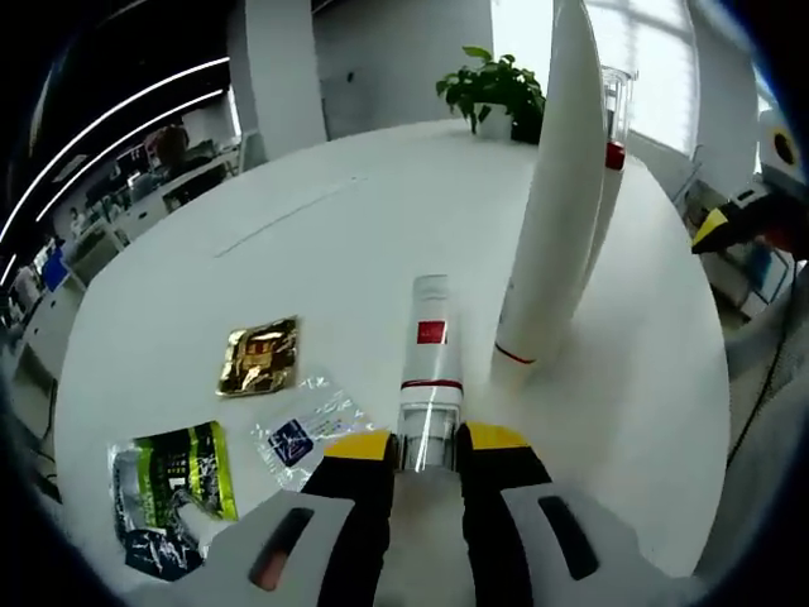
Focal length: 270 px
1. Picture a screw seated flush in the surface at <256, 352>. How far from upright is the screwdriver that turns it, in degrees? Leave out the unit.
1
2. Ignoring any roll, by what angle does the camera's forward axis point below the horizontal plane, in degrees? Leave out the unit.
44
